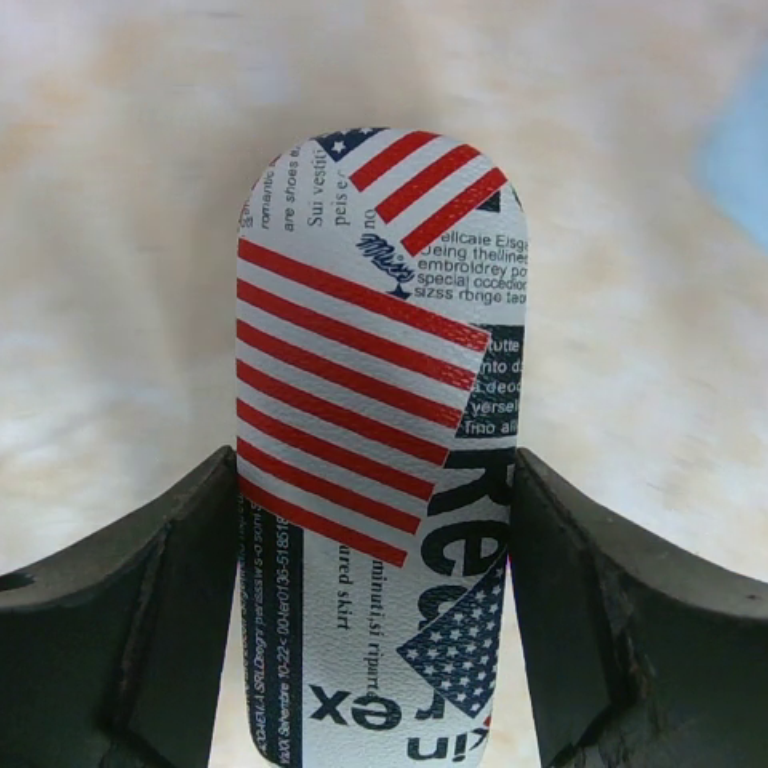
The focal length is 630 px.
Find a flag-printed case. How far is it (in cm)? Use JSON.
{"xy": [384, 247], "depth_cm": 11.8}
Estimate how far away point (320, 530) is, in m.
0.129
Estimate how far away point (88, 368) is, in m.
0.164
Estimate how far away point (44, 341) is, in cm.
16.1
